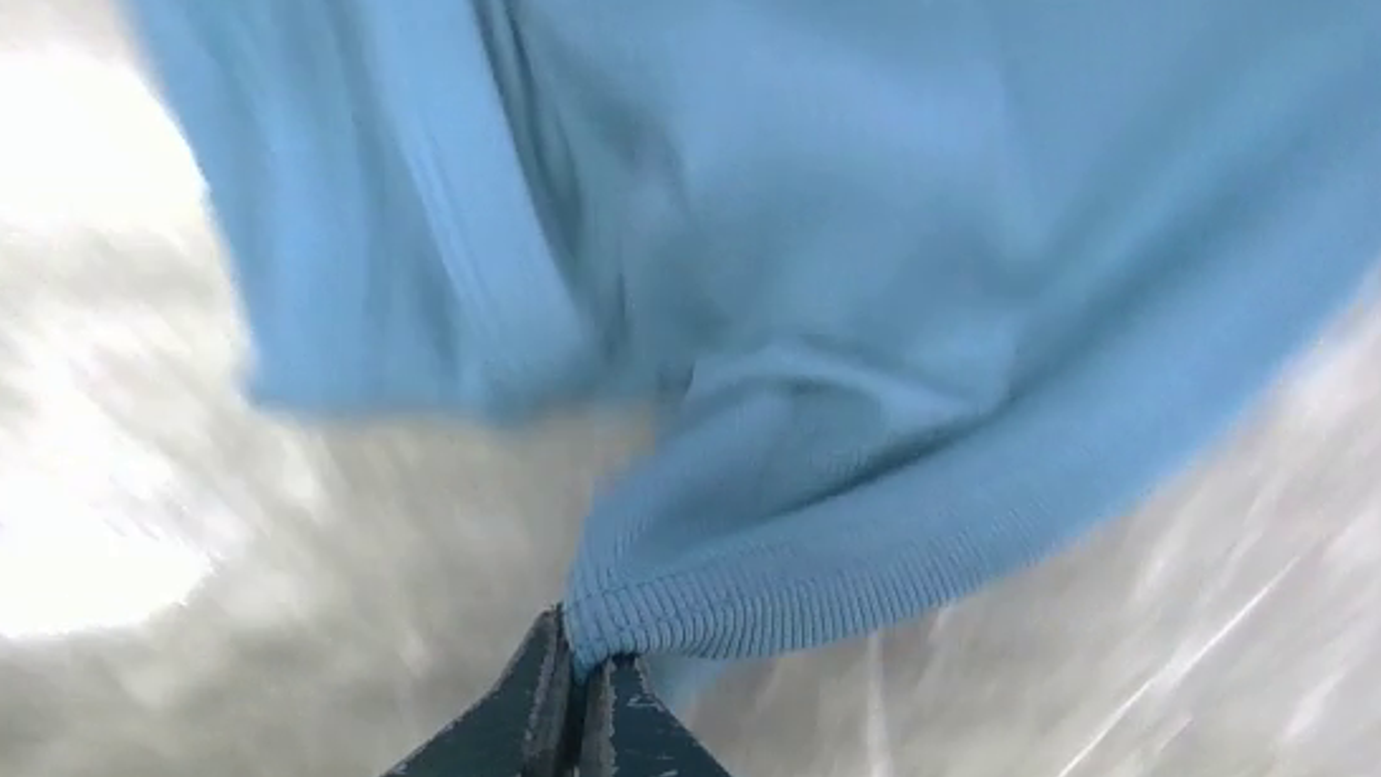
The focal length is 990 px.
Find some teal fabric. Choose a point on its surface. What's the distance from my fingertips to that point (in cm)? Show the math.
Where the fingertips would meet: pixel (591, 640), depth ≈ 14.9 cm
Teal fabric: pixel (952, 211), depth ≈ 21.4 cm
Ahead = object depth - fingertip depth = 21.4 - 14.9 = 6.5 cm
Right of the fingertips ≈ 7.6 cm
Down from the fingertips ≈ -8.5 cm
Distance = √(ahead² + right² + down²) = √(6.5² + 7.6² + (-8.5)²) = 13.1 cm
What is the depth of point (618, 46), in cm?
19.5
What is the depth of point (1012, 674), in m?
0.258
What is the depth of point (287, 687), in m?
0.211
